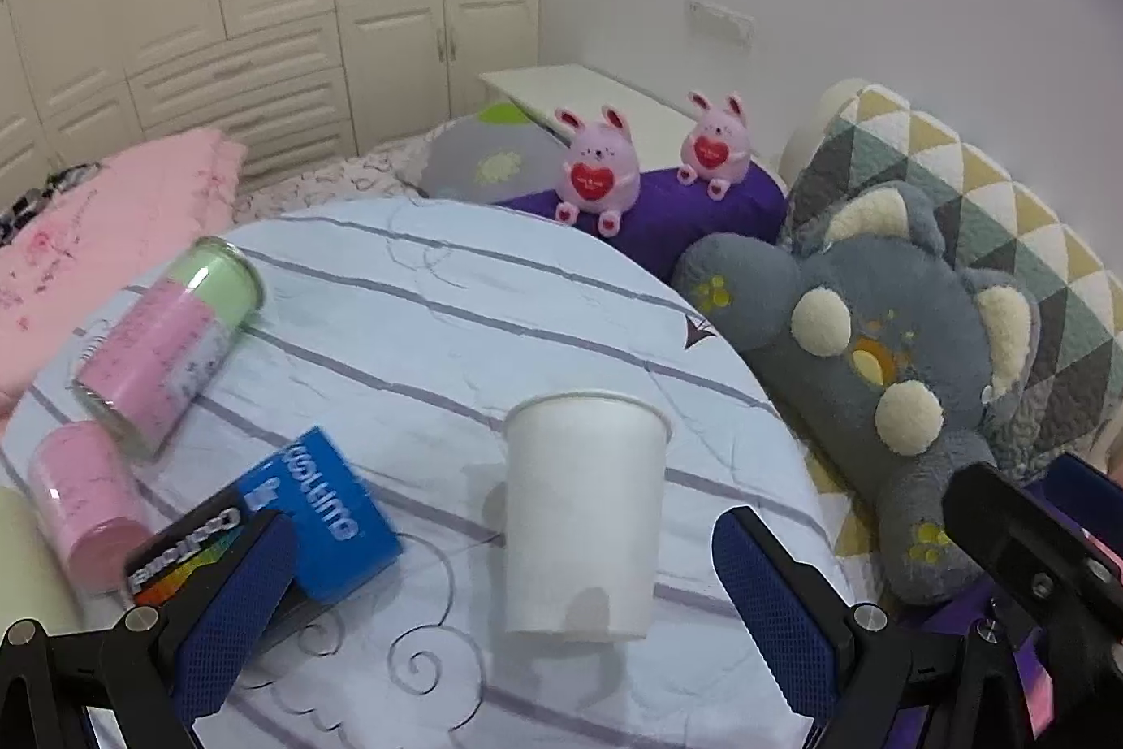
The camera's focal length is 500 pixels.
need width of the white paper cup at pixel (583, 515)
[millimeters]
Around 58 millimeters.
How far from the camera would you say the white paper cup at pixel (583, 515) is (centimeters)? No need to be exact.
Around 16 centimeters.
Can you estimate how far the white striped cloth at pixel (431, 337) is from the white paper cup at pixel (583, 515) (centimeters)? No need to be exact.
Around 17 centimeters.
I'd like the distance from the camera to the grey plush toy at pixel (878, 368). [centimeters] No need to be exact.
Around 50 centimeters.
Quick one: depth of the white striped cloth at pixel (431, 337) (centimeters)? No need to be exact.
Around 30 centimeters.
